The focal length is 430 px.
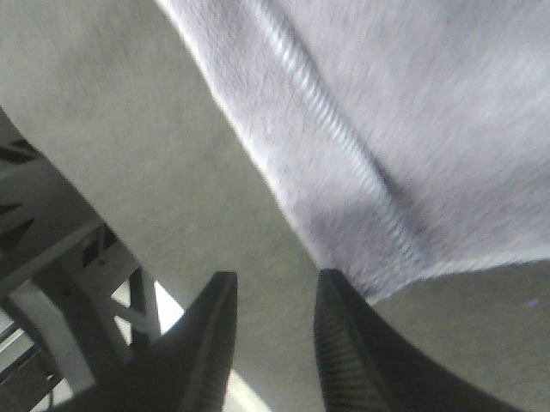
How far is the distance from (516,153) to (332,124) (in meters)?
0.05

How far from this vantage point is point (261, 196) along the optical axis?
6.07 inches

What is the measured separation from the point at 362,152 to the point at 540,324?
74 millimetres

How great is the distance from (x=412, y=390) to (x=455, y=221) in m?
0.07

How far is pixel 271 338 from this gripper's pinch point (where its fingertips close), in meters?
0.08

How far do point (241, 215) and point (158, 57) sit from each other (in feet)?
0.21

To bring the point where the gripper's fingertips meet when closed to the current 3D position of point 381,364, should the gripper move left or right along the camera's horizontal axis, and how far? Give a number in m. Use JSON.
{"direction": "right", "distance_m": 0.018}

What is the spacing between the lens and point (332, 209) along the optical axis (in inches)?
5.61

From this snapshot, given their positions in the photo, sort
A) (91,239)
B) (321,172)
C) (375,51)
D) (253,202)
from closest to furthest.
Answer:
(375,51) < (321,172) < (253,202) < (91,239)

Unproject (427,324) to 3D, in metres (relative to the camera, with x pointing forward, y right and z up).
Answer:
(0.149, 0.053, -0.046)

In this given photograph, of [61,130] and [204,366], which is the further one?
[61,130]

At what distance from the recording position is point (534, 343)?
0.13 meters

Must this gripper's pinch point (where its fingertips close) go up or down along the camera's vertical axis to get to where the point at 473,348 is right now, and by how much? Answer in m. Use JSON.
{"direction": "down", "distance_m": 0.022}

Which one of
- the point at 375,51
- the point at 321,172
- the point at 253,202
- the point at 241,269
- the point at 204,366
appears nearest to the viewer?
the point at 204,366

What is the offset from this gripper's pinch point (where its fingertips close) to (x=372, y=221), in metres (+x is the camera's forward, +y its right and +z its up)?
(0.017, 0.031, 0.022)

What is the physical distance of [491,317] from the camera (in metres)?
0.14

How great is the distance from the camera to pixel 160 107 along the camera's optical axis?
155 millimetres

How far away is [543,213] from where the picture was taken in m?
0.11

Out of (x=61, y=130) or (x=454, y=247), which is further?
(x=61, y=130)

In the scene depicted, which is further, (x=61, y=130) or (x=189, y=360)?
(x=61, y=130)

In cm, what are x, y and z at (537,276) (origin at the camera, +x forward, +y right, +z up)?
(12.2, 7.4, -2.4)

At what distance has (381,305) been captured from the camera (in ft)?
0.51

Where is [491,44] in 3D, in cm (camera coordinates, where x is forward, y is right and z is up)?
(9.8, 4.9, 3.3)

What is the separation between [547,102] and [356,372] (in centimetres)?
7.4

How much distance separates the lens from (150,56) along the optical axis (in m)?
0.14

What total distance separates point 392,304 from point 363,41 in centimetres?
9.1

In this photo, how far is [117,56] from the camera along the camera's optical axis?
5.96 inches
